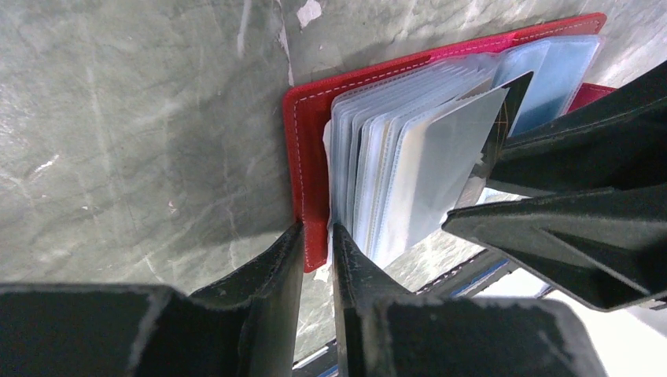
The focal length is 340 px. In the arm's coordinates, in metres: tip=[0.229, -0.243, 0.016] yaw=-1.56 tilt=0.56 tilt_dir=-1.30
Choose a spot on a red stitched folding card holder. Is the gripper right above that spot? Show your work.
Red stitched folding card holder: pixel (307, 102)
Spot straight below the gripper: (314, 224)
Offset right in the picture ≈ -0.001 m
Offset up in the picture ≈ 0.060 m
Picture right, in the arm's axes = (cos(yaw), sin(yaw)) = (cos(-1.56), sin(-1.56)) = (0.011, -1.000)
Picture up, in the arm's axes = (-sin(yaw), cos(yaw)) = (1.000, 0.011)
Move = offset right × picture right + offset up × picture up = -0.001 × (0.011, -1.000) + 0.060 × (1.000, 0.011) = (0.060, 0.002) m
Goal = tip + move = (0.229, -0.243) + (0.060, 0.002) = (0.289, -0.241) m
Length of the move = √(0.060² + 0.002²) = 0.060 m
Lined up (within 0.02 m)? 0.060 ≥ 0.02, so no
